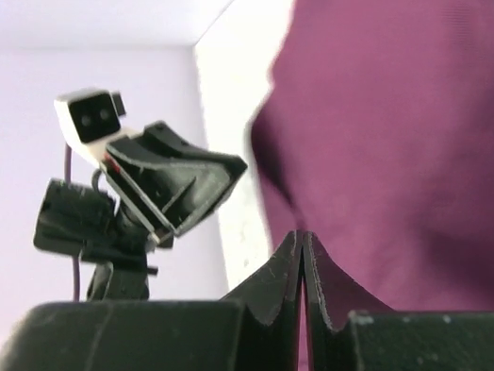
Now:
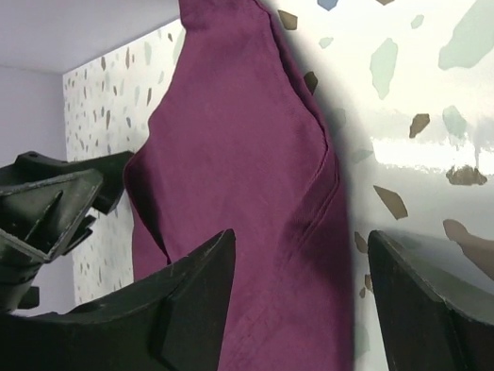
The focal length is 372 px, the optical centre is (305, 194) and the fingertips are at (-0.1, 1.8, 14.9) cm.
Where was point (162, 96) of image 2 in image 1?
[285, 39]
